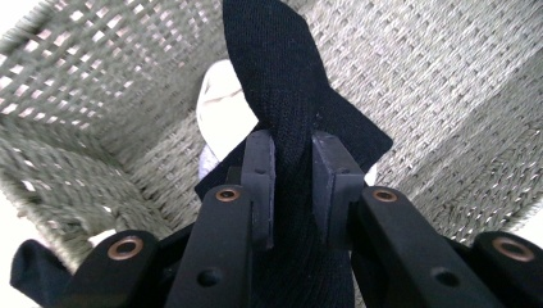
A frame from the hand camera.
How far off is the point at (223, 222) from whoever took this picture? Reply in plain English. The estimated depth of the point at (223, 222) from the camera is 6.4 cm.
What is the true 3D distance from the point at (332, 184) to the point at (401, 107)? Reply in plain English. The estimated distance from the point at (401, 107) to the point at (332, 184) is 18.9 cm.
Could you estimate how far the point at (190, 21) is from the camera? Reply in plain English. The point at (190, 21) sits 21.1 cm from the camera.
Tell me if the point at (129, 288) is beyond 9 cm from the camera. no
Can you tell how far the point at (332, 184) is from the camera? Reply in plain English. In this image, the depth of the point at (332, 184) is roughly 8.0 cm.
